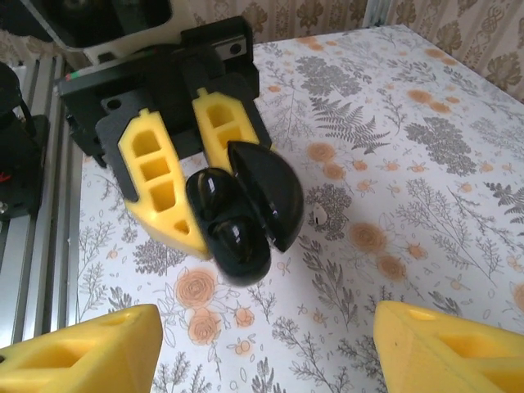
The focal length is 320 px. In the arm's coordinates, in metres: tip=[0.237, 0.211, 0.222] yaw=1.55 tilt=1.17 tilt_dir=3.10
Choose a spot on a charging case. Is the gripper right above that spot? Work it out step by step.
Charging case: at (233, 225)
Where the gripper would land: below the picture
Gap right in the picture: about -0.012 m
Gap up in the picture: about 0.029 m
Picture right, in the arm's axes = (cos(yaw), sin(yaw)) = (cos(1.55), sin(1.55)) = (0.021, 1.000)
Picture up, in the arm's axes = (-sin(yaw), cos(yaw)) = (-1.000, 0.021)
Move = gap right * picture right + gap up * picture up = -0.012 * (0.021, 1.000) + 0.029 * (-1.000, 0.021) = (-0.029, -0.011) m
Goal = tip + move = (0.237, 0.211) + (-0.029, -0.011) = (0.208, 0.200) m
Distance to move = sqrt((-0.029)^2 + (-0.011)^2) = 0.031 m
Lined up (within 0.02 m)? 0.031 >= 0.02, so no
